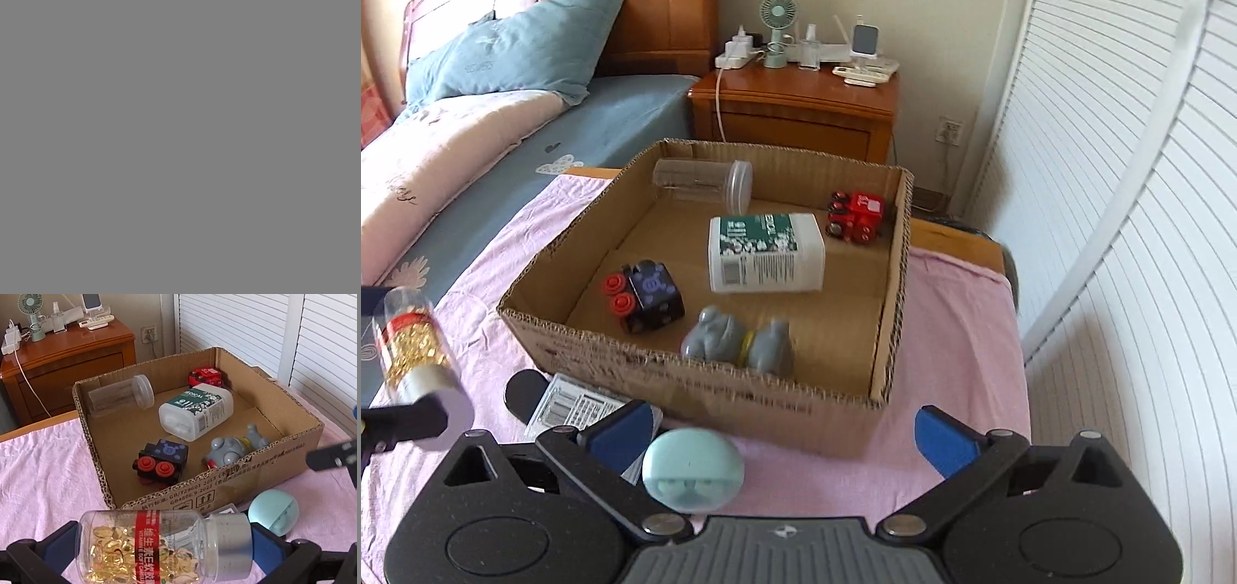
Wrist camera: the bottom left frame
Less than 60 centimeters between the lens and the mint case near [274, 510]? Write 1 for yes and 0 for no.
1
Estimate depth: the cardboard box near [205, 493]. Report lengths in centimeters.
Approximately 26.1 centimeters
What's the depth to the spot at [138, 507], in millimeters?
Approximately 226 millimeters
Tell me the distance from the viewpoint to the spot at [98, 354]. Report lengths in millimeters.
Approximately 905 millimeters
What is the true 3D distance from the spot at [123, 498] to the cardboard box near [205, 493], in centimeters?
Approximately 9.8 centimeters
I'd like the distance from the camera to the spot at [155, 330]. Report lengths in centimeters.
Approximately 137.3 centimeters
